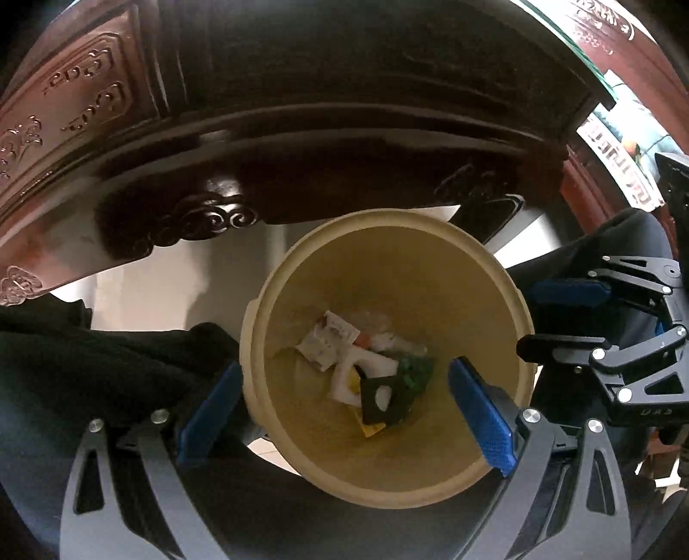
- How far from the camera would you say the spot at pixel column 454, row 429 is (meters)?
- About 0.272 m.
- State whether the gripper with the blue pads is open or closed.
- open
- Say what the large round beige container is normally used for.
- holding trash
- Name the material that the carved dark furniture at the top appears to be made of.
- polished wood
- camera to the spot at pixel column 496, row 147 longer than camera to the spot at pixel column 310, row 123? (yes/no)
- Yes.
- the depth at the spot at pixel column 492, row 378 (meters)?
- About 0.271 m.
- Estimate depth: the beige bin at pixel column 508, row 302. In meters, please.
- About 0.255 m.
